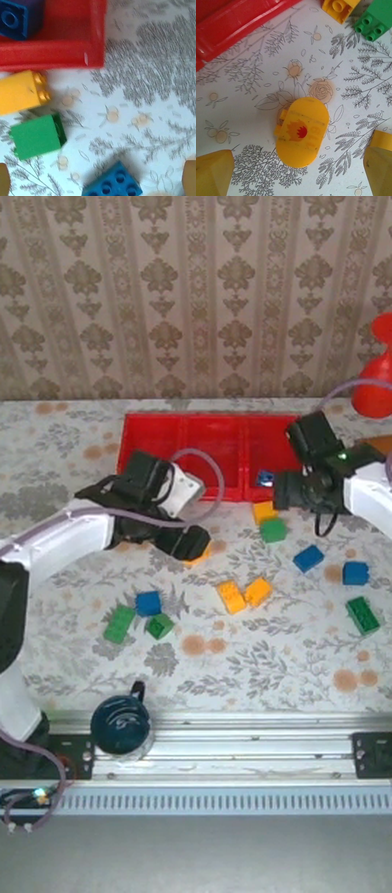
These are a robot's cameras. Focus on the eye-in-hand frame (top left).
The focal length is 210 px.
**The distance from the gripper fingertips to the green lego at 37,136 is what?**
Approximately 10.1 cm

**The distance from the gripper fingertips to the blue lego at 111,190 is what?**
Approximately 11.1 cm

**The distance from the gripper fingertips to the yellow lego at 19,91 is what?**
Approximately 11.7 cm

